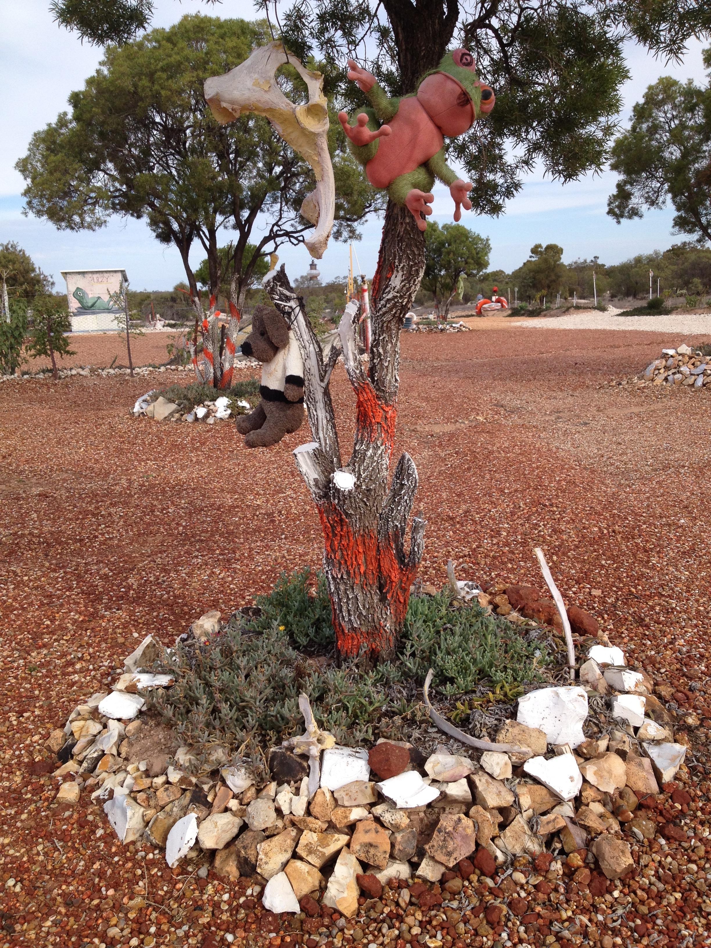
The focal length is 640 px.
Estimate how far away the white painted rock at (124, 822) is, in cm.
237.7
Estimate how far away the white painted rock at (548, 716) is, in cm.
254.1
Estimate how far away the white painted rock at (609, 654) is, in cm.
305.7
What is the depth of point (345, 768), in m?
2.334
